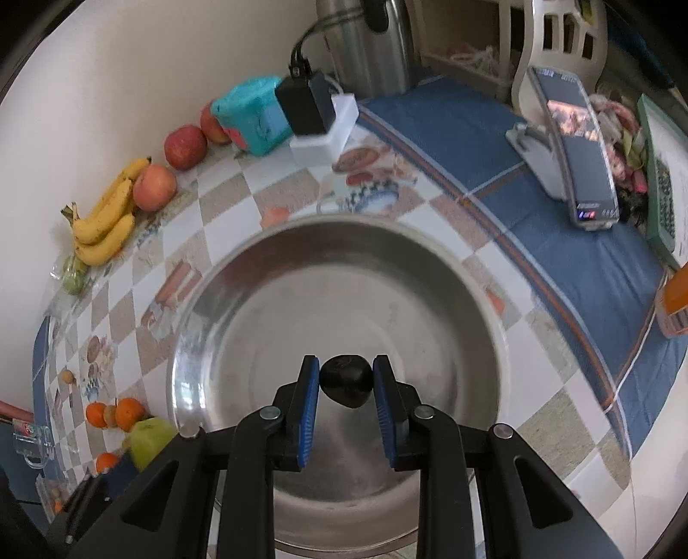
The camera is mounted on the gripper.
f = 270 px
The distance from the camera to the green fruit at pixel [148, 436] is 11.7 cm.
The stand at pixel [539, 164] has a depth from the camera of 19.4 cm.
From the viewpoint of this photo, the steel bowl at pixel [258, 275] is 20.1 cm away.
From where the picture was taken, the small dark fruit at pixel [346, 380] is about 11.2 cm away.
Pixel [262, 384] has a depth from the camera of 18.0 cm.
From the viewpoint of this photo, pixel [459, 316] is 15.0 cm away.
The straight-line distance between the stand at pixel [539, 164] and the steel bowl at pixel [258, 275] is 29.9 cm.
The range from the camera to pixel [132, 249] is 28.8 cm.
